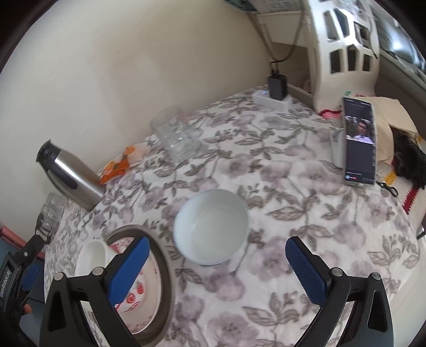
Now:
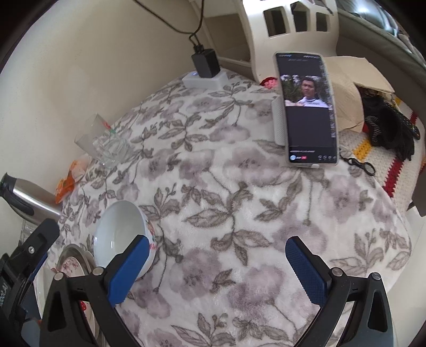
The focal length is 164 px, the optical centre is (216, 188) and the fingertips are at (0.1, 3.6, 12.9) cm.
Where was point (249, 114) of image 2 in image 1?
[313, 138]
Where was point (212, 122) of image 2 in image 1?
[285, 139]
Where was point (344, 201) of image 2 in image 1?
[377, 212]
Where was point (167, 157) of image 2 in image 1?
[249, 161]
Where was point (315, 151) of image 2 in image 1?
[362, 174]
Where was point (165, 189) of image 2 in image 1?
[248, 187]
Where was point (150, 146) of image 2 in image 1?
[227, 148]
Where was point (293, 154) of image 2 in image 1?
[348, 174]
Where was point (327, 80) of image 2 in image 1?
[373, 123]
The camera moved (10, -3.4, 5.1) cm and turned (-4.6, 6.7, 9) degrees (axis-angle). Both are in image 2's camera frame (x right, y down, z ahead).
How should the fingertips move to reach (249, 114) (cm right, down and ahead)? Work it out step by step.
Match in image 1: (313, 138)
Lens distortion: too large to triangulate
Depth ≈ 26.5 cm
Right of the camera ≈ 5.8 cm
Down from the camera ≈ -13.0 cm
From the fingertips = (right, down, depth) - fingertips = (5.8, -13.0, 26.5) - (0.1, 3.6, 12.9) = (5.7, -16.6, 13.6) cm
Would closing now pinch that exact spot? no
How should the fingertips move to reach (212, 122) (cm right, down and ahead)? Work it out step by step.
Match in image 1: (285, 139)
Lens distortion: too large to triangulate
Depth ≈ 28.2 cm
Right of the camera ≈ -0.6 cm
Down from the camera ≈ -12.0 cm
From the fingertips = (right, down, depth) - fingertips = (-0.6, -12.0, 28.2) - (0.1, 3.6, 12.9) = (-0.7, -15.6, 15.3) cm
Would closing now pinch that exact spot? no
